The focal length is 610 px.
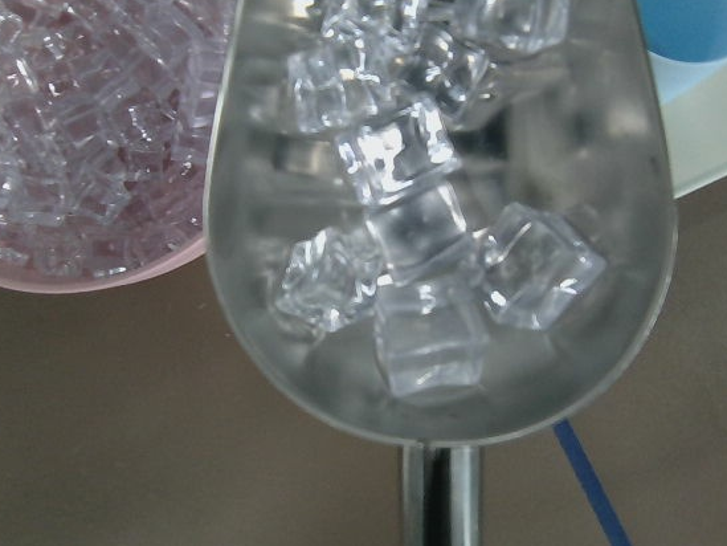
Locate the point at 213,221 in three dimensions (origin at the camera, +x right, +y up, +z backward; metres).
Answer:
(-0.030, 0.010, -0.125)

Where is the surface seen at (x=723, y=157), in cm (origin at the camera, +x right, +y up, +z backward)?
(20.7, 6.7, -34.6)

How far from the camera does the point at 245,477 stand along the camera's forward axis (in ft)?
1.129

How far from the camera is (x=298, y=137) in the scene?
135mm

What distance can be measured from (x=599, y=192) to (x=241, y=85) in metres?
0.080

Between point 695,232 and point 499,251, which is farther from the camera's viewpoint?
point 695,232

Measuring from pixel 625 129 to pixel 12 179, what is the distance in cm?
29.3

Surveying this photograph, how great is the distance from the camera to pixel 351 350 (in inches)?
4.86

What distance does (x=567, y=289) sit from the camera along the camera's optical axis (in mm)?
126

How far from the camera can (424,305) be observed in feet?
0.416

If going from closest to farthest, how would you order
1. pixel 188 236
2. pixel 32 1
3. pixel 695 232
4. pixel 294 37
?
pixel 294 37
pixel 188 236
pixel 32 1
pixel 695 232

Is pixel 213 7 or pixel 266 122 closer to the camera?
pixel 266 122

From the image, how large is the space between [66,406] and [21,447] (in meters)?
0.034

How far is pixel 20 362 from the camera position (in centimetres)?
36.1

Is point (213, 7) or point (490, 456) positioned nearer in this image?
point (213, 7)

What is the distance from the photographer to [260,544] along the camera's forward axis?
0.339 metres

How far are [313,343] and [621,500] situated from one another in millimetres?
277

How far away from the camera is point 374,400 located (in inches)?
4.72

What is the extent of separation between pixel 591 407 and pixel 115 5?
328mm

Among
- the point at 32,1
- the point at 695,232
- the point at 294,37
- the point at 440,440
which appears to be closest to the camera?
the point at 440,440

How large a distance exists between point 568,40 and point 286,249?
0.255 feet

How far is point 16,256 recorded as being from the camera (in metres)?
0.300

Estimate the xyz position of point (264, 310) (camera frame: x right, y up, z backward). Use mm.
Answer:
(-20, -8, -123)
